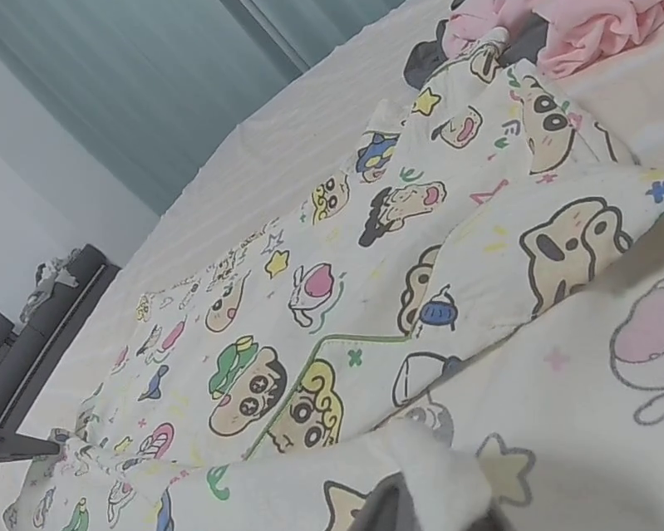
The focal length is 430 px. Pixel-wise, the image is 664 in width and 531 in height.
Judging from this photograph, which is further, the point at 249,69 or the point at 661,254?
the point at 249,69

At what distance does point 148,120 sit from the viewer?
216.5 cm

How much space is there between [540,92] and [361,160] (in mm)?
175

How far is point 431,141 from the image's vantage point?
27.3 cm

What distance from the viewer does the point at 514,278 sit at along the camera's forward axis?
139mm

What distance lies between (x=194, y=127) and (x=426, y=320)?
218.8 centimetres

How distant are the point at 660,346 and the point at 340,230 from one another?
22.0cm

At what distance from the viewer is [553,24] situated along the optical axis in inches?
8.52

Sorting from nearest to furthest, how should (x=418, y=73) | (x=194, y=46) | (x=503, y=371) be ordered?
(x=503, y=371), (x=418, y=73), (x=194, y=46)

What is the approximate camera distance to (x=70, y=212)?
244.0 cm

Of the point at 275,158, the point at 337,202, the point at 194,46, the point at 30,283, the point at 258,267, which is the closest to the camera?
the point at 337,202

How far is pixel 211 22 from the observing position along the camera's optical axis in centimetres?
163.8

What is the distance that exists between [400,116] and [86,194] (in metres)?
2.704

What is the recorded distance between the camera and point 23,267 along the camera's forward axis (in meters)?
2.355

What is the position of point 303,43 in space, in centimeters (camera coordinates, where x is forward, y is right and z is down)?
(161.6, -13.7, -88.1)

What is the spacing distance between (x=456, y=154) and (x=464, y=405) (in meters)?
0.152

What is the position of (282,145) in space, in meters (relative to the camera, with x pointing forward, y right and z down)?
(0.698, -0.084, -0.196)

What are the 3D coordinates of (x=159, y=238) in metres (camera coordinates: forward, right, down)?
(1.032, -0.419, -0.061)

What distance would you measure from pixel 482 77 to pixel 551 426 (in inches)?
8.93

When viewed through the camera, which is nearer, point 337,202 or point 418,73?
point 337,202

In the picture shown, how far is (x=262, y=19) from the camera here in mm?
1594

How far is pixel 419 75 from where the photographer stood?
0.407 metres

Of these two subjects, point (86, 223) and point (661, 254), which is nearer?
point (661, 254)
